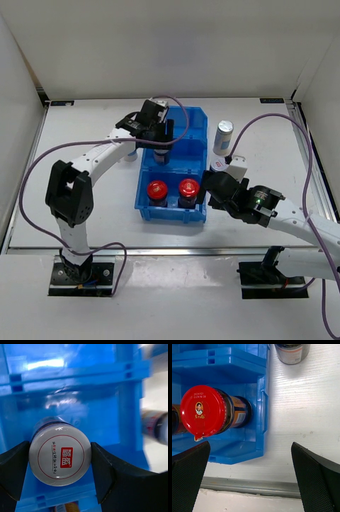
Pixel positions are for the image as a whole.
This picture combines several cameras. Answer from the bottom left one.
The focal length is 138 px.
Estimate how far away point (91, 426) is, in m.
0.294
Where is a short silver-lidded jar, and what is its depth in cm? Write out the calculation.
Location: (59, 459)
Edges: (60, 422), (60, 486)
Apparent span = 486 - 422 = 64 px
True span: about 6.2 cm
Distance = focal length * true span / apparent span = 138 * 6.2 / 64 = 13.4 cm
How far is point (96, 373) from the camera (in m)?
0.166
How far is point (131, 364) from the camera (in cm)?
17.1
